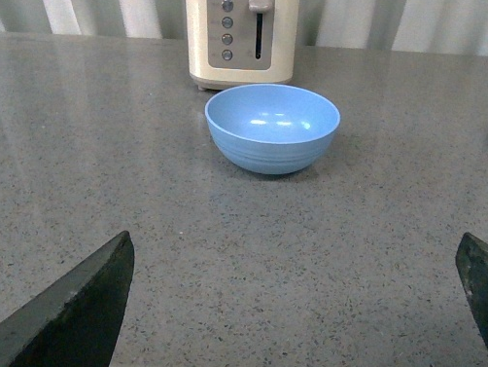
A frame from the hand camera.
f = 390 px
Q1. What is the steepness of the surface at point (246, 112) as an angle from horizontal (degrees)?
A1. 70

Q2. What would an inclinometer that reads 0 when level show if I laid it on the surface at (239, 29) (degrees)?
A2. 87

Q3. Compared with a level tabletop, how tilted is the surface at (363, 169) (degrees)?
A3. 0

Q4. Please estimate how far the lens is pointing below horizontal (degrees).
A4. 35

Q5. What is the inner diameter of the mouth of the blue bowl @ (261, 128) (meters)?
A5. 0.129

